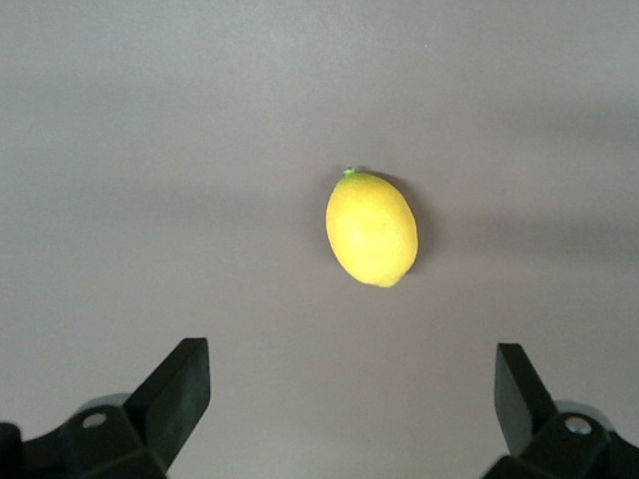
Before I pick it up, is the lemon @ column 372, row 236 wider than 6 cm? Yes
